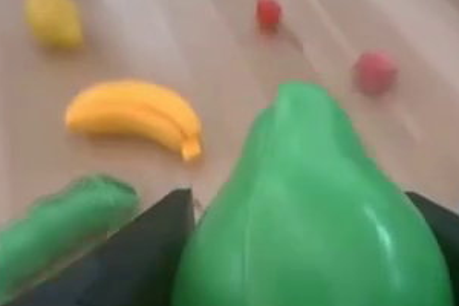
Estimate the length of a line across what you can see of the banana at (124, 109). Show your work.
True size ≈ 8.9 cm
Endpoints: (75, 97), (200, 130)
Apparent size = √((200 - 75)² + (130 - 97)²) = 129 px
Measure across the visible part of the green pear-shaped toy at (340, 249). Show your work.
True size ≈ 4.0 cm
Endpoints: (185, 249), (439, 249)
Apparent size = 439 - 185 = 254 px
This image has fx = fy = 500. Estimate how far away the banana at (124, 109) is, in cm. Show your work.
Depth = focal length × true size / apparent size = 500 × 8.9 / 129 = 34.5 cm
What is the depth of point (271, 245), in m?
0.073
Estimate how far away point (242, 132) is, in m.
0.357
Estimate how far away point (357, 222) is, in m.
0.074
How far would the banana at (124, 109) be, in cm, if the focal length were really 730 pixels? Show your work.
Depth = focal length × true size / apparent size = 730 × 8.9 / 129 = 50.4 cm
